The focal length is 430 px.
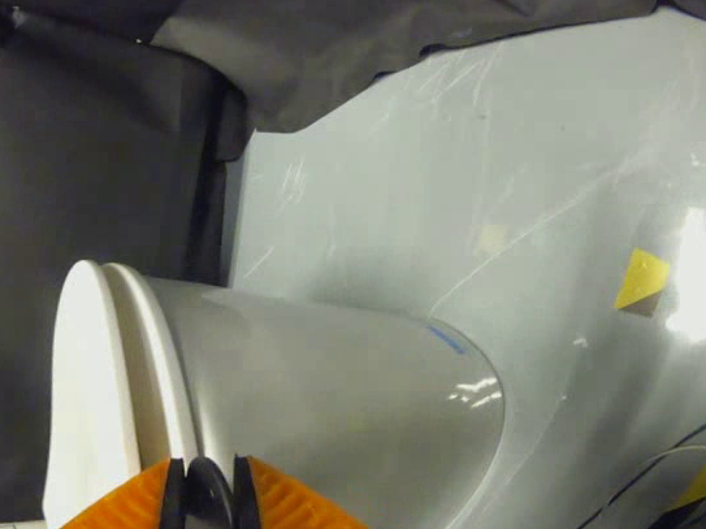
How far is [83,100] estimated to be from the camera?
54.3 cm

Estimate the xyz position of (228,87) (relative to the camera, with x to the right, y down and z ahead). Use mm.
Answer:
(-224, -418, 773)

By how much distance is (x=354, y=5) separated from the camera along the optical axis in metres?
0.516

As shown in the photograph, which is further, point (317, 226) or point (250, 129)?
point (250, 129)

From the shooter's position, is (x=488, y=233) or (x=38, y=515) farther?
(x=38, y=515)

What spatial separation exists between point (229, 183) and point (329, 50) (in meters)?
0.380

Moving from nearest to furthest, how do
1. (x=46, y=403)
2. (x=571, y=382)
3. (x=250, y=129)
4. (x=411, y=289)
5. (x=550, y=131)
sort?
(x=571, y=382) < (x=550, y=131) < (x=411, y=289) < (x=46, y=403) < (x=250, y=129)

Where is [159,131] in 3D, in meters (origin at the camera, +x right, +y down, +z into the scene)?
(-0.320, -0.275, 0.656)

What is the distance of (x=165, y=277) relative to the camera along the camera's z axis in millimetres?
722

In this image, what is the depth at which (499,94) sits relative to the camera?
16.80 inches

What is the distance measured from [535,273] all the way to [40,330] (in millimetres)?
715

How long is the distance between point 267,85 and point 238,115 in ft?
0.448

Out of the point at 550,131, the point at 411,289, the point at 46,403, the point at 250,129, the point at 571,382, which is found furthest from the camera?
the point at 250,129

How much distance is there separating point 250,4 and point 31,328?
707mm

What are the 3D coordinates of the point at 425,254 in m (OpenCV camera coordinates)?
(0.084, -0.014, 0.482)

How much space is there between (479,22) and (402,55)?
13.5 centimetres

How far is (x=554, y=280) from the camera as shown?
0.369m

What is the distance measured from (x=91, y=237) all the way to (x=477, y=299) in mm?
587

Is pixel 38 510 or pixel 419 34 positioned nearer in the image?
pixel 419 34

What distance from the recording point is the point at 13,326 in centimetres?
51.8

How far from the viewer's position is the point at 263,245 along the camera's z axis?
728 mm

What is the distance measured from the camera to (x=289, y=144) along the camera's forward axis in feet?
2.313

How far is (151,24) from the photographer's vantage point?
0.556m
